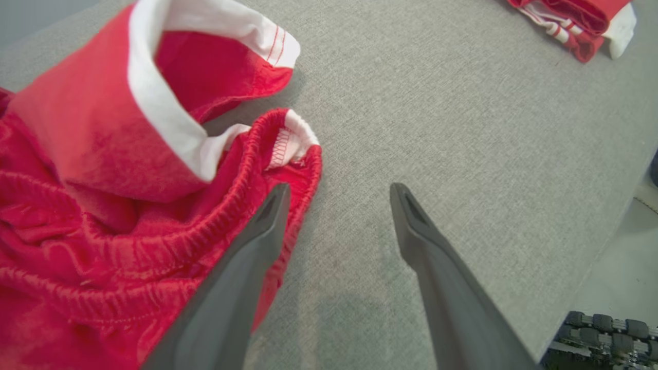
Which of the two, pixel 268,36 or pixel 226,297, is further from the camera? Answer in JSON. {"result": "pixel 268,36"}
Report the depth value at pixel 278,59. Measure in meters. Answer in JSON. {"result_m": 0.151}
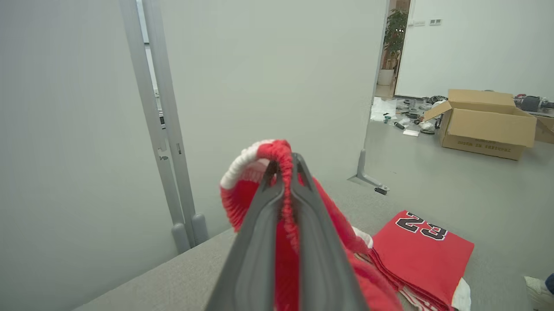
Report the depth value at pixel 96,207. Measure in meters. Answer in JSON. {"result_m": 0.511}
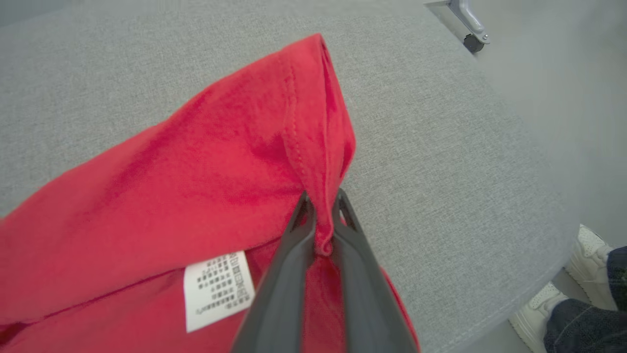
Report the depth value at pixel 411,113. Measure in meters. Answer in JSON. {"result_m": 0.219}
